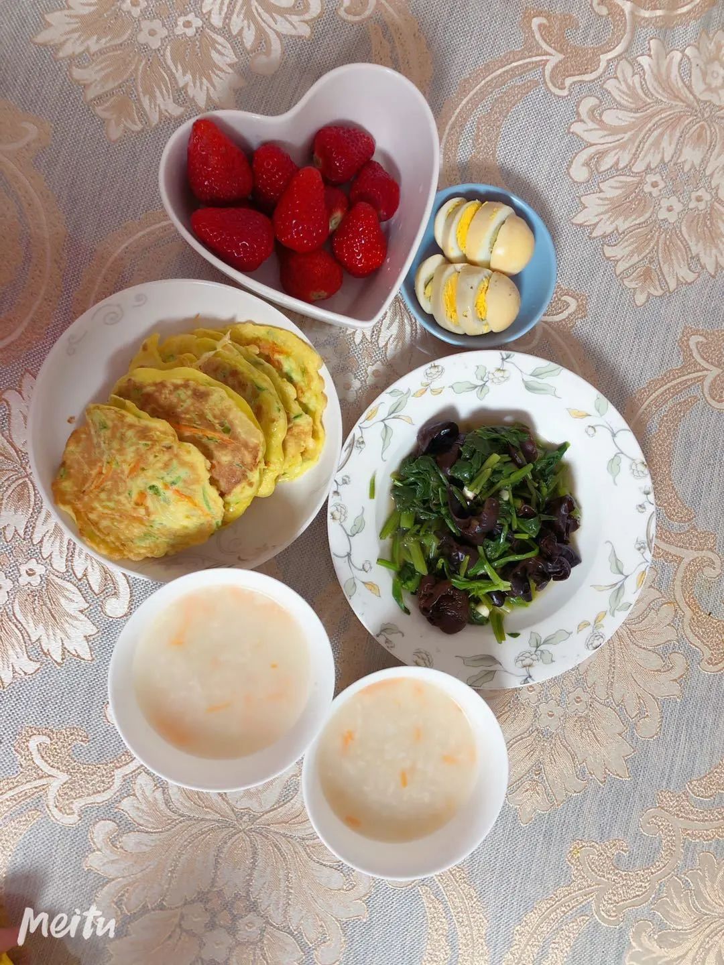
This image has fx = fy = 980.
The heart-shaped white bowl at 295,135 is how far from the camera? About 23.7 inches.
The floral-rimmed plate at 592,487 width? About 8.2 inches.
Tell me how wide the green leafy vegetable dish is. About 4.9 inches.
Width of the white bowl of porridge at 220,679 please. About 5.1 inches.
